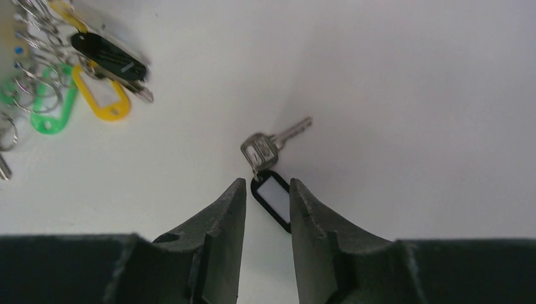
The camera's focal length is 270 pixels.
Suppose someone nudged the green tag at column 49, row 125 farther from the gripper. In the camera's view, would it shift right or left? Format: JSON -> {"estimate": "left"}
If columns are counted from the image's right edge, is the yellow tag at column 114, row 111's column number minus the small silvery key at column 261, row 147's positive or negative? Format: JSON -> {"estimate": "positive"}
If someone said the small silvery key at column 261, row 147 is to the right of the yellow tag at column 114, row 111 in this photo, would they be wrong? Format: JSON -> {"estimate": "no"}
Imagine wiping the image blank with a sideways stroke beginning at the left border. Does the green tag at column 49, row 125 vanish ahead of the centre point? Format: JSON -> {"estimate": "yes"}
